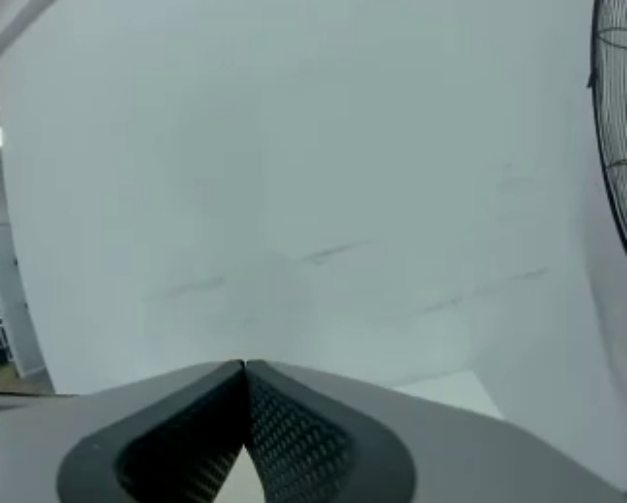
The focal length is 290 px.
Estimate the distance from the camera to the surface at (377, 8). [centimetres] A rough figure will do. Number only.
49
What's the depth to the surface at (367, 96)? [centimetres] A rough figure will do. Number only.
52
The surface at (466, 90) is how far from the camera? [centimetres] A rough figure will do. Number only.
50
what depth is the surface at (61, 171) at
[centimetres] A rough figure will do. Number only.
63
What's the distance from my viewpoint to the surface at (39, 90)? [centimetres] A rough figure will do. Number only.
60
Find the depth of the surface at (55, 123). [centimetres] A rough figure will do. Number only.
61
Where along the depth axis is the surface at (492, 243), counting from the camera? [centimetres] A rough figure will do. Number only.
53
